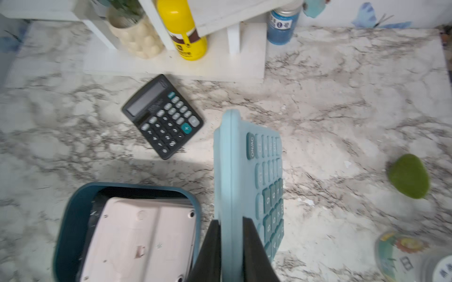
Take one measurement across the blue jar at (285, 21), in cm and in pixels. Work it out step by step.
Actual size ≈ 6.1 cm
Edge pixels: (269, 16), (296, 25)
Size in pixels = √((296 - 269)² + (25 - 16)²) = 28 px
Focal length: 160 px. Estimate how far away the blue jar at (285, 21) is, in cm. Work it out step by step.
Distance = focal length × actual size / size in pixels = 160 × 6.1 / 28 = 34.9 cm
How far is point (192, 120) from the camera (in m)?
0.346
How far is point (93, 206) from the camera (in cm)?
29.5
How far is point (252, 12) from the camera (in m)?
0.222
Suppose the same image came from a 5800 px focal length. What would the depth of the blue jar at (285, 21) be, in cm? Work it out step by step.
Distance = focal length × actual size / size in pixels = 5800 × 6.1 / 28 = 1263.6 cm
